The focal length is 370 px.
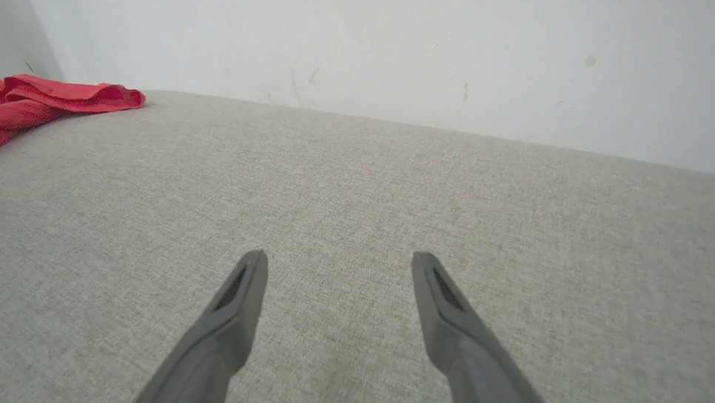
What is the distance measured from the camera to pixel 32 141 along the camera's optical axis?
1.072 ft

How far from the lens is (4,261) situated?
17.3cm

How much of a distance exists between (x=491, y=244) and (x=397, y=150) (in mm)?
125

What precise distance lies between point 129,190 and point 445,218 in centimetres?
19.2

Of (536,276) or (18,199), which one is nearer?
(536,276)

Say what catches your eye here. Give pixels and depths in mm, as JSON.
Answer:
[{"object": "white wall", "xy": [387, 24], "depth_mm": 489}]

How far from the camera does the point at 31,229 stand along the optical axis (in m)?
0.194

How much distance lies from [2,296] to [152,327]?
8.5 centimetres

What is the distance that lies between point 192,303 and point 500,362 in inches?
4.76

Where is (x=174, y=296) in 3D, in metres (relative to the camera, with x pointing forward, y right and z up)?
(0.146, -0.077, -0.040)

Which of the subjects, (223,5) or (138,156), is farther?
(223,5)

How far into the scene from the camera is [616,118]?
413 mm

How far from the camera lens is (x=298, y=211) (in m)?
0.198

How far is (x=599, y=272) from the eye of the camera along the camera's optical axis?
15.1cm

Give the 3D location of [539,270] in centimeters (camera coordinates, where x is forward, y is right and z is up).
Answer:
(15.4, 7.7, -2.9)

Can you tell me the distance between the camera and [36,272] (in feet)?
0.538

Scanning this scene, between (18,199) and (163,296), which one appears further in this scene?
(18,199)

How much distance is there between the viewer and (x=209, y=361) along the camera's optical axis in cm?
6.9
